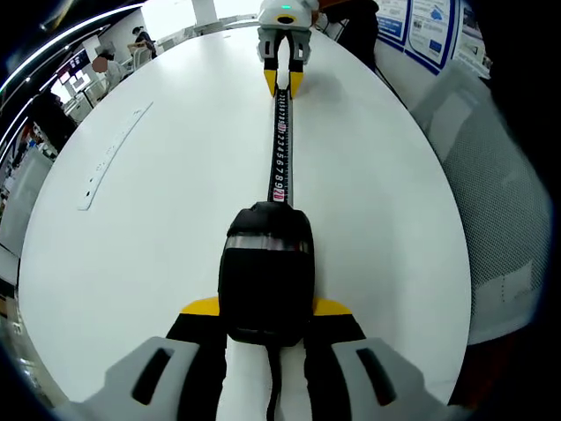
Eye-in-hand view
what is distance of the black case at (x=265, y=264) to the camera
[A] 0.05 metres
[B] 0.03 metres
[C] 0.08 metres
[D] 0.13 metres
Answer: C
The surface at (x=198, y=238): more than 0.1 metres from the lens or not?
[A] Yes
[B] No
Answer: A
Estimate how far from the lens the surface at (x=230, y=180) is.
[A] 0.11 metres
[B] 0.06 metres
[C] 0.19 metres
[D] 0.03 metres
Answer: C
